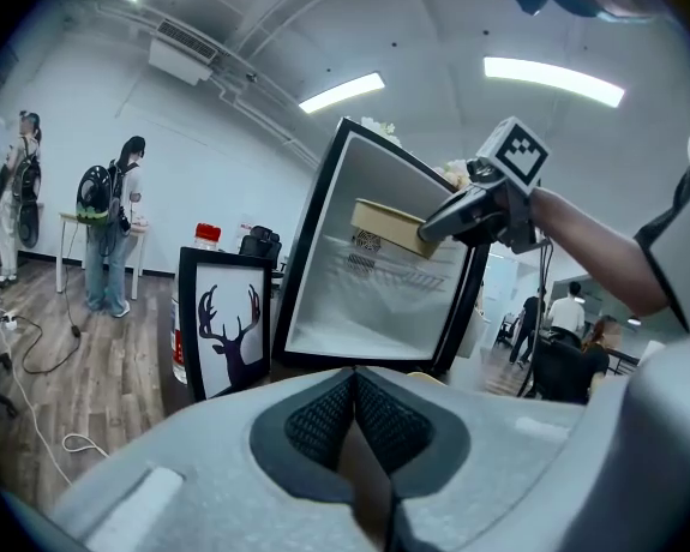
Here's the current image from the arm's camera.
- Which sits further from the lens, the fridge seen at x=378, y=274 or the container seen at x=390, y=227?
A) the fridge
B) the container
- A)
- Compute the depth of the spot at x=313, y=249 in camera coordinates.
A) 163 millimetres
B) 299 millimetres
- B)
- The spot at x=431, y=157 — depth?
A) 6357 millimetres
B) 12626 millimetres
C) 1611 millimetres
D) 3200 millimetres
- D)
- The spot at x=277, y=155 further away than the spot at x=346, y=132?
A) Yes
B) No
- A)
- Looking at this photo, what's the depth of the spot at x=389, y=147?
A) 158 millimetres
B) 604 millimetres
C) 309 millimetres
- C)
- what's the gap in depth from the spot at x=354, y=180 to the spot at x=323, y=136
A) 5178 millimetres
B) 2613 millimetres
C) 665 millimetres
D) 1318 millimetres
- B)
